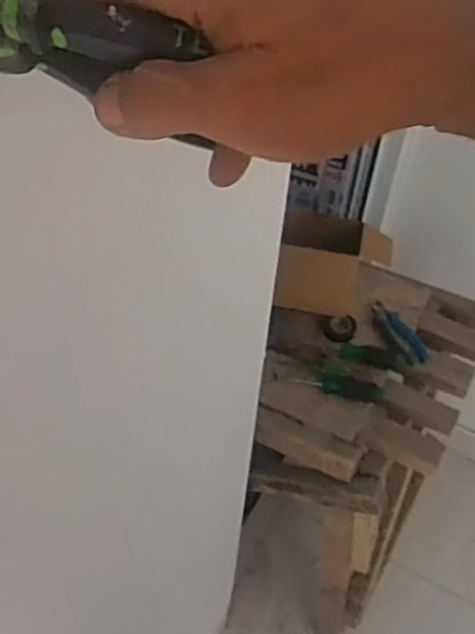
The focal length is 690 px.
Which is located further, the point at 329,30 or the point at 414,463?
the point at 414,463

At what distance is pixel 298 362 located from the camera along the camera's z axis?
47.09 inches

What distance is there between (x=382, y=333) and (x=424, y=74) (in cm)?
108.2

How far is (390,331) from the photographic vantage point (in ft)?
4.14

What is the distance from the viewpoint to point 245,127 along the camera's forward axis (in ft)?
0.65

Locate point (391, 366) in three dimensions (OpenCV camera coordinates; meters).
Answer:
(0.271, 0.087, 1.230)

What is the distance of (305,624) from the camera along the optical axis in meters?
1.54

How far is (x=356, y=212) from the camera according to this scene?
60.82 inches

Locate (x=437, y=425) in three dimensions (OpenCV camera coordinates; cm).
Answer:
(34.1, 18.5, 119.4)

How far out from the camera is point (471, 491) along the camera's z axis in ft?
6.09

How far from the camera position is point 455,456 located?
1878 mm

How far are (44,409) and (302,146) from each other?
772 mm

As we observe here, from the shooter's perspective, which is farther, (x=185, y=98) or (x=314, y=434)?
(x=314, y=434)

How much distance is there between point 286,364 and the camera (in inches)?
46.99

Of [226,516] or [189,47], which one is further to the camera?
[226,516]

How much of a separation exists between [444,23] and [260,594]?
1522 millimetres

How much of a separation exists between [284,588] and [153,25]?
153.2 centimetres

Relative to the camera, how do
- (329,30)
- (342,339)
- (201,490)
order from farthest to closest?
(342,339)
(201,490)
(329,30)

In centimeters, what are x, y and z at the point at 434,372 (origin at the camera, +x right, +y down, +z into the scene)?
(34.3, 9.7, 122.5)

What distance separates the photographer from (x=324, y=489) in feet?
3.74

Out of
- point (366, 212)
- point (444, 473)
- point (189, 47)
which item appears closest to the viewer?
point (189, 47)

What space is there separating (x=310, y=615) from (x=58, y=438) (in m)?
0.91

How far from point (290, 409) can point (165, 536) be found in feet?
0.91
